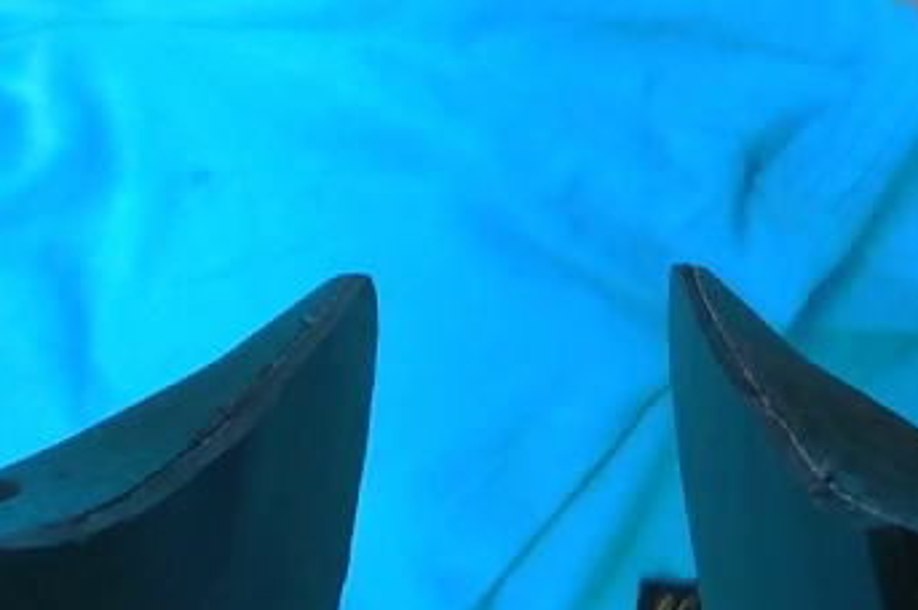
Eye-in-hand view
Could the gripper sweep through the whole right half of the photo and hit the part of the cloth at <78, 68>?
No.
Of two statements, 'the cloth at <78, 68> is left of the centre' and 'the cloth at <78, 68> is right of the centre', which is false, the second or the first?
The second.
